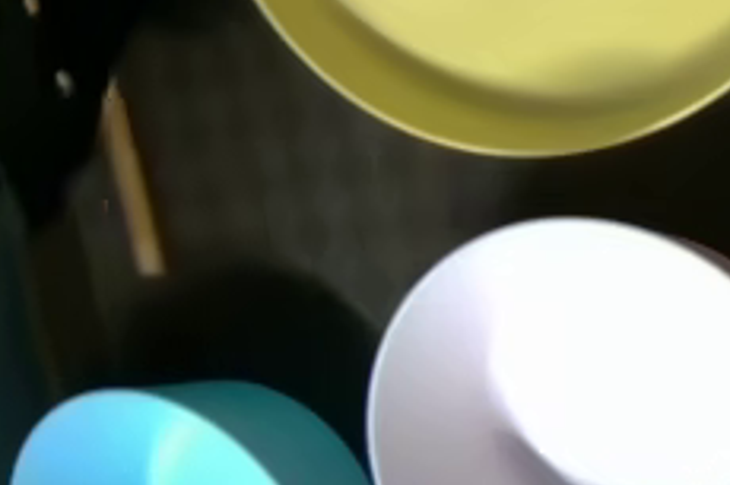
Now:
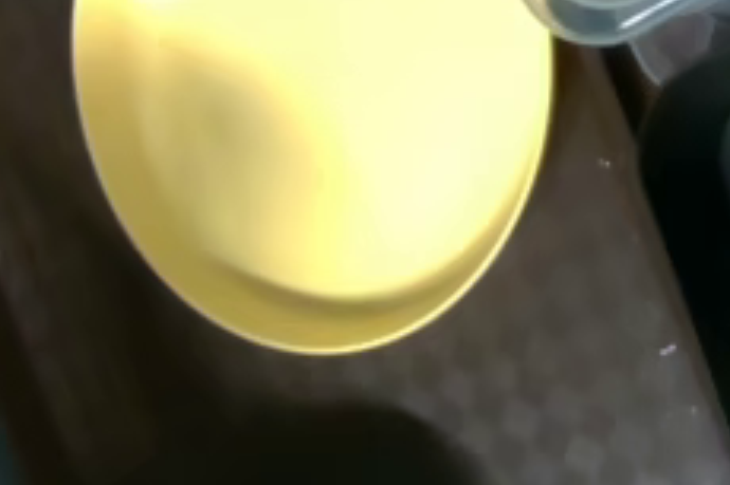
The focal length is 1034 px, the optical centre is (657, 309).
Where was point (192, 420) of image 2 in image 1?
[245, 188]
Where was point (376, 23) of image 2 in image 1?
out of view
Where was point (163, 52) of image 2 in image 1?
out of view
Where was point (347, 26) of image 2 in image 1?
out of view
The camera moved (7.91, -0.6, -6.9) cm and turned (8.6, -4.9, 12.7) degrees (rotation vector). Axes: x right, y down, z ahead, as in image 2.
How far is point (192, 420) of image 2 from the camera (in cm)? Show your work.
Same point in image 1: (245, 188)
Lens distortion: small
Without the rotation = (245, 188) rotated by (-8.6, 4.9, -12.7) degrees = (345, 425)
Disparity in x = 345 - 192 = 153 px
Pixels from centre = 345 - 657 = -312 px
Depth = (focal length * move right - pixels from centre * move ahead) / disparity = (1034 * 7.91 - (-312) * (-6.9)) / 153 = (8178.94 - 2152.8) / 153 = 6026.14 / 153 = 39.4 cm
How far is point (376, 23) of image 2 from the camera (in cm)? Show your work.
Same point in image 1: out of view, so can't triangulate
Depth by eye ~ 33.1 cm
